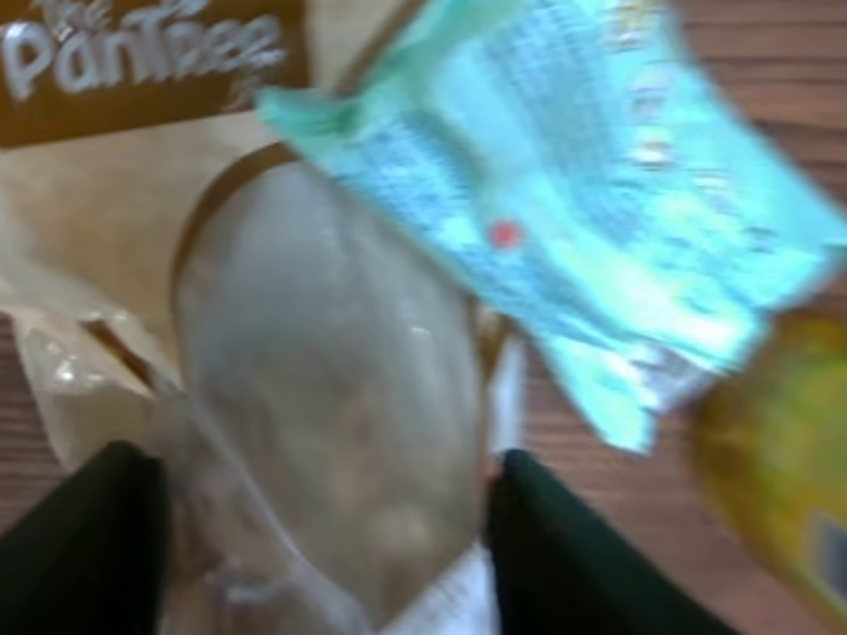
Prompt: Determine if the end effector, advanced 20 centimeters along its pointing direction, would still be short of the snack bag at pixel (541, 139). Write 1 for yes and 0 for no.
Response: 0

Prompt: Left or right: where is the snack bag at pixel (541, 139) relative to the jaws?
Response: Right.

